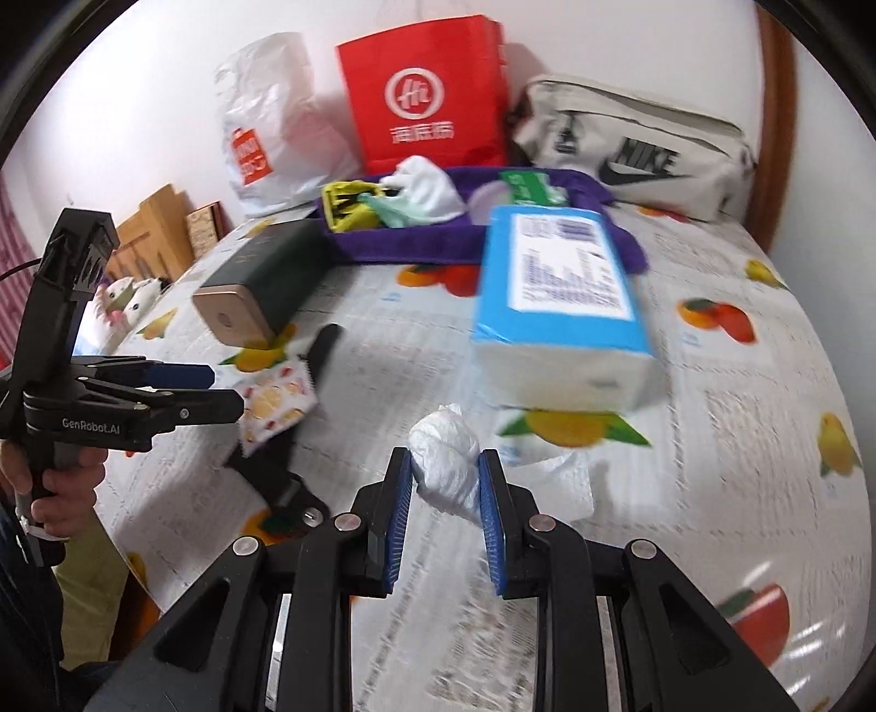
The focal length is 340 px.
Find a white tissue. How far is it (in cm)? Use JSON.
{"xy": [445, 448], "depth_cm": 11.1}
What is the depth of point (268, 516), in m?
0.163
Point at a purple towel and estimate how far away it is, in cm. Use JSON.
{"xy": [457, 241], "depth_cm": 28.1}
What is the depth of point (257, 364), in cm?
24.9
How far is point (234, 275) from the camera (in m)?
0.231
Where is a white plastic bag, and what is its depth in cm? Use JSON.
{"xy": [281, 147], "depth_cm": 38.5}
